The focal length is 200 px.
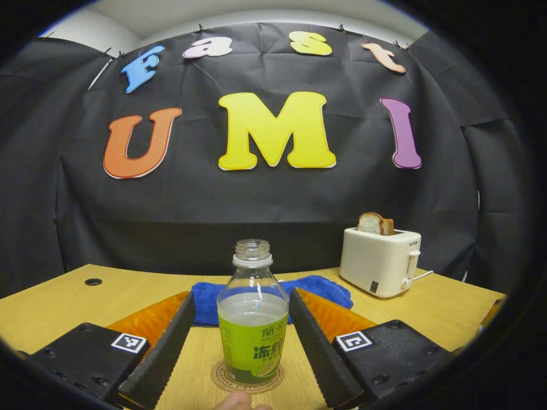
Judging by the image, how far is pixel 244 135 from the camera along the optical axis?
19.70 inches

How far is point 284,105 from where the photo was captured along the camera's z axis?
0.52 meters

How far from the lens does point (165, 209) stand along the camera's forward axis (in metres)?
0.47

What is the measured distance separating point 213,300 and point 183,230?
0.23 metres

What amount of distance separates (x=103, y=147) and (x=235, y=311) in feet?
2.36

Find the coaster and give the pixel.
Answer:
(247, 388)

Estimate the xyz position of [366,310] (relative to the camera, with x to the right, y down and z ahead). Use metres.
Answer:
(0.197, 0.231, 0.306)

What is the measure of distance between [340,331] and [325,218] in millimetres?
451

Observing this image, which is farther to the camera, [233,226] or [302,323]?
[233,226]

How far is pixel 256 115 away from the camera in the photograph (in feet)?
1.66

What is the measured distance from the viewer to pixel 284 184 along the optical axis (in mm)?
509

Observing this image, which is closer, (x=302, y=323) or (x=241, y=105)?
(x=302, y=323)

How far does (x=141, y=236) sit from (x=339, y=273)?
0.59 m

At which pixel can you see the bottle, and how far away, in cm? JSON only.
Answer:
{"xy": [253, 322], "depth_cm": 11.0}

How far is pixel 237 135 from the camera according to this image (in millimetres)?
499

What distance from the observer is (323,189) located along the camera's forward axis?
523 millimetres

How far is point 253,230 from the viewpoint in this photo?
1.625 feet

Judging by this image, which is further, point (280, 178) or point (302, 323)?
point (280, 178)

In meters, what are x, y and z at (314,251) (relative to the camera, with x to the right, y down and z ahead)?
(0.119, 0.146, 0.534)
